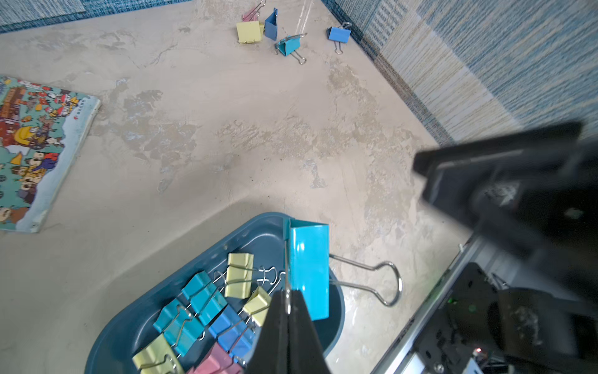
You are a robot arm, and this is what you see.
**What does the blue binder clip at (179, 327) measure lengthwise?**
about 0.051 m

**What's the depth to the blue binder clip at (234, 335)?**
about 0.246 m

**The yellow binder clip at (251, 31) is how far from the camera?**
about 0.411 m

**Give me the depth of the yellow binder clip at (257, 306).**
about 0.270 m

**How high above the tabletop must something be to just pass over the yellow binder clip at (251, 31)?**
about 0.039 m

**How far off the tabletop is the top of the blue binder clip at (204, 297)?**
about 0.031 m

